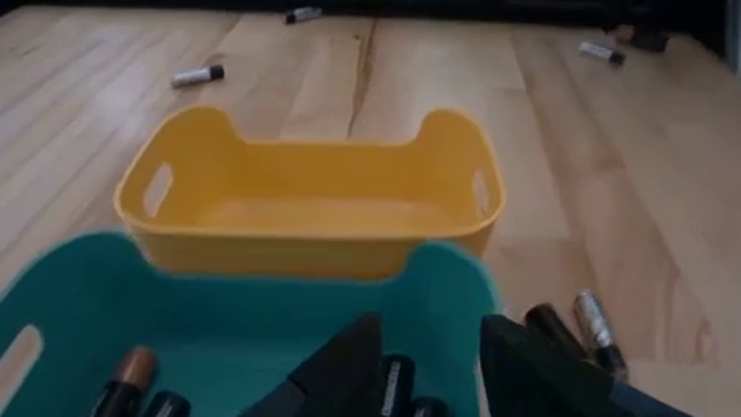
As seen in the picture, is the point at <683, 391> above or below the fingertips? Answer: below
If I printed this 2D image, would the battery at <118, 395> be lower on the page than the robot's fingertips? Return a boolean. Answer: true
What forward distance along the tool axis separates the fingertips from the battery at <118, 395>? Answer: approximately 2.3 in
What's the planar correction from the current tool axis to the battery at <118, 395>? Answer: 4.1 in to the left / 2.3 in down
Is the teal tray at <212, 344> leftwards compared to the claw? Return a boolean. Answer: true
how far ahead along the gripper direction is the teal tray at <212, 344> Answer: approximately 3.5 in
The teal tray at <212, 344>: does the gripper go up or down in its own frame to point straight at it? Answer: down
